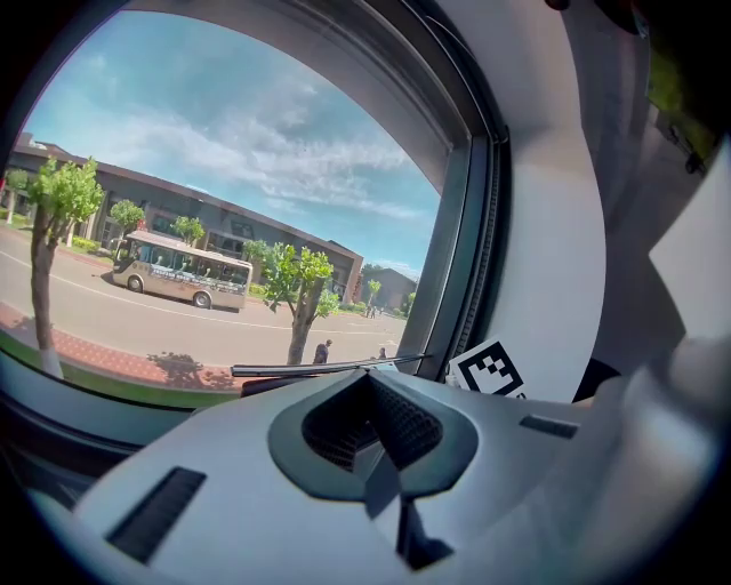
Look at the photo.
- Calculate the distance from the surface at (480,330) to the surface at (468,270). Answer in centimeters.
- Roughly 15 centimeters in a straight line.
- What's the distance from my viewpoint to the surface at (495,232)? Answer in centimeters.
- Close to 36 centimeters.
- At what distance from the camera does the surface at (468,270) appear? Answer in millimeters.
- Looks like 374 millimeters.
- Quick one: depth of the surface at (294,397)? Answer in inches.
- Approximately 3 inches.
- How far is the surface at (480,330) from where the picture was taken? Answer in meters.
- Its depth is about 0.37 meters.
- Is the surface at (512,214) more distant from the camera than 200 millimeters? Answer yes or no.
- Yes.
